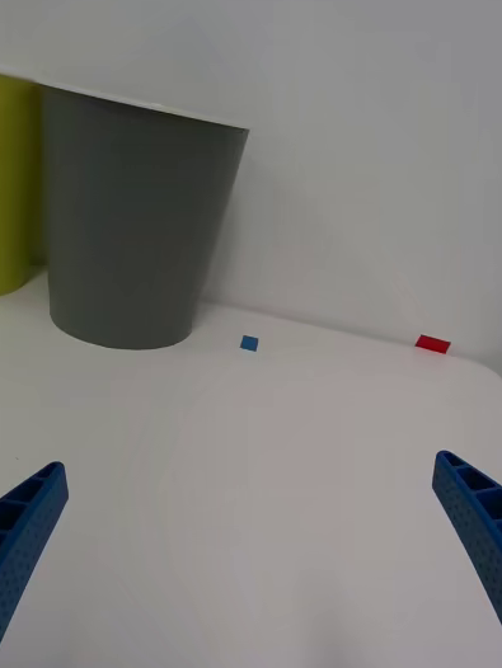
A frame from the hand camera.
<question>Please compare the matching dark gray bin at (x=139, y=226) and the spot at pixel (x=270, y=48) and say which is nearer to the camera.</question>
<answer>the matching dark gray bin at (x=139, y=226)</answer>
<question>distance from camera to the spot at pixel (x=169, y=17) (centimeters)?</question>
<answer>54.0 cm</answer>
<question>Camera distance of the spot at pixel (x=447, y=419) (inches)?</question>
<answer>20.2 in</answer>
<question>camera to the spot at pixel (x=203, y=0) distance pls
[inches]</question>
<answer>20.9 in</answer>
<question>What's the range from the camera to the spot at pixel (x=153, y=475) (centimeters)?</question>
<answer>34.1 cm</answer>
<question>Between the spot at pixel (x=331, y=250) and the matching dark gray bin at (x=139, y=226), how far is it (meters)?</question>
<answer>0.287 m</answer>
